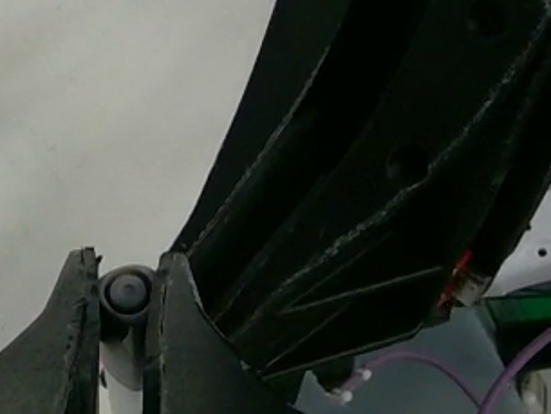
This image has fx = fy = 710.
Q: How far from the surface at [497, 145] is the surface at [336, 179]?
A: Measured point to point, the surface at [336, 179] and the surface at [497, 145] are 34 mm apart.
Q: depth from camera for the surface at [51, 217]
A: In camera coordinates, the surface at [51, 217] has a depth of 386 mm.
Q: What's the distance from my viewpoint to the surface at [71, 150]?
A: The camera is separated from the surface at [71, 150] by 410 mm.
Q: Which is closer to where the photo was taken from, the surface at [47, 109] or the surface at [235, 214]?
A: Comparing the surface at [47, 109] and the surface at [235, 214], the smaller distance from the camera belongs to the surface at [235, 214].
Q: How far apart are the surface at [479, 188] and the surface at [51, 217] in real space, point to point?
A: The segment joining the surface at [479, 188] and the surface at [51, 217] has a length of 281 mm.
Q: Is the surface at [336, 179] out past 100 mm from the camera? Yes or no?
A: yes
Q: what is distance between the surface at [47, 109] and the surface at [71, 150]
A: The direct distance between the surface at [47, 109] and the surface at [71, 150] works out to 28 mm.
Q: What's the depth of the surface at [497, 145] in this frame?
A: In this image, the depth of the surface at [497, 145] is roughly 155 mm.
